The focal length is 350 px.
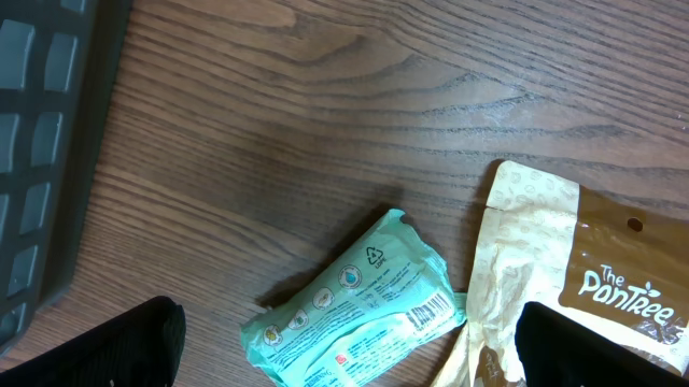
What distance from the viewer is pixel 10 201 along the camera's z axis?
0.515 feet

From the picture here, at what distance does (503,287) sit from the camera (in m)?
0.179

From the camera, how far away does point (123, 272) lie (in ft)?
0.778

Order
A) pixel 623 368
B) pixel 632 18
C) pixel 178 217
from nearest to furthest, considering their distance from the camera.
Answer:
pixel 623 368 → pixel 632 18 → pixel 178 217

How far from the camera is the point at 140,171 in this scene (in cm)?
22.1

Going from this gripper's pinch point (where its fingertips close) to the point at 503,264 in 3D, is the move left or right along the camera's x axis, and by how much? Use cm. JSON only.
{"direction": "right", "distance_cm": 8.1}

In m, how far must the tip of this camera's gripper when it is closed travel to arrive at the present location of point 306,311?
0.105

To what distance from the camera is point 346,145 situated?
20.4cm

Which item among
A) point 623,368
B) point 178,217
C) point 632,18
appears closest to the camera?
point 623,368

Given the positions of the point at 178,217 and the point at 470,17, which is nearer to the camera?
the point at 470,17

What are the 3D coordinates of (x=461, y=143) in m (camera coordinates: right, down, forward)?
(0.065, -0.029, 0.198)

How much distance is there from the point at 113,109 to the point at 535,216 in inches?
9.92

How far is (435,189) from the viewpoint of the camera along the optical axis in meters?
0.204

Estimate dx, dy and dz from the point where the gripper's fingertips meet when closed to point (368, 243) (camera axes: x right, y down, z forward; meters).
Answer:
(0.013, -0.007, 0.094)

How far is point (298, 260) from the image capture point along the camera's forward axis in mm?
222

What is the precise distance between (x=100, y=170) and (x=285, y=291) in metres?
0.143

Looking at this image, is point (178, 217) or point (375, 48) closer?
point (375, 48)

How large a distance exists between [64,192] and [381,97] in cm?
19.1

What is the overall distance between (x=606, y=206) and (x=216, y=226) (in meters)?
0.225

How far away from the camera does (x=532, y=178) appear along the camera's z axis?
0.186 metres

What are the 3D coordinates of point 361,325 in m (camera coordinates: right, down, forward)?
(0.009, 0.076, 0.201)

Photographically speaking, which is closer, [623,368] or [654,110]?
[623,368]

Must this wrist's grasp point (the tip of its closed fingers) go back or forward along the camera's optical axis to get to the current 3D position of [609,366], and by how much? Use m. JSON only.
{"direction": "back", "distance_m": 0.031}

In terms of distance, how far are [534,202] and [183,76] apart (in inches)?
8.26

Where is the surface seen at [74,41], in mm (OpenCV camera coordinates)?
(-127, -72, 162)

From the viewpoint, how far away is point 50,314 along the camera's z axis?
0.251m

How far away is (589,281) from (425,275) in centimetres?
7.9
